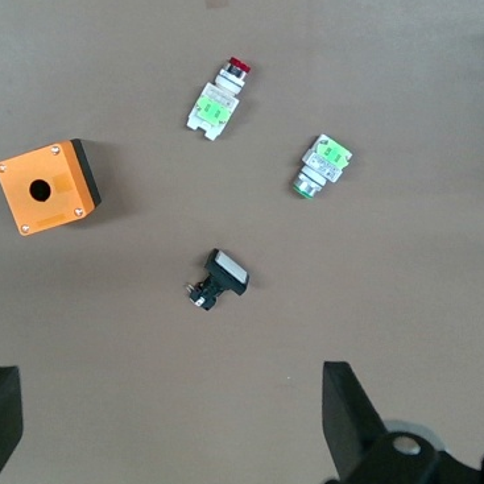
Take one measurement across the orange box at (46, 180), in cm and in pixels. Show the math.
Real span ~ 7.5 cm
Endpoints: (36, 149), (60, 223)
Span in the image = sqrt((60 - 36)**2 + (223 - 149)**2) = 78 px
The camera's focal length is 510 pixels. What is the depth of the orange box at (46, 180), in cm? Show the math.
Distance = focal length * real span / span in the image = 510 * 7.5 / 78 = 49.0 cm
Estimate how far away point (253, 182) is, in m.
0.550
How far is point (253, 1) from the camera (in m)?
0.517
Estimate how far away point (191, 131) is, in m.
0.542
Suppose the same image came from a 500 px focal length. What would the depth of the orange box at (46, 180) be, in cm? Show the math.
Distance = focal length * real span / span in the image = 500 * 7.5 / 78 = 48.1 cm
